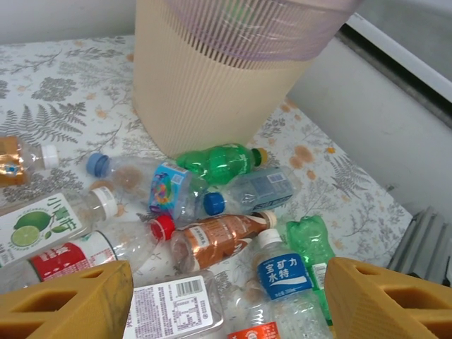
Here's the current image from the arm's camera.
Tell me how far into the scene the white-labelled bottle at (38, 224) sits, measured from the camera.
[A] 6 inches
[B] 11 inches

[B] 11 inches

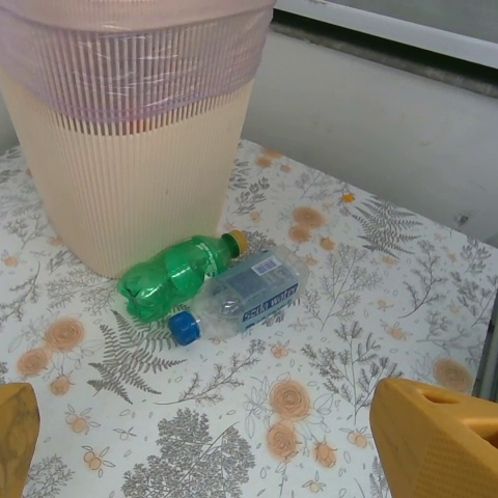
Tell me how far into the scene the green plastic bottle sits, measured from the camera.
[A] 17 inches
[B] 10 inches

[A] 17 inches

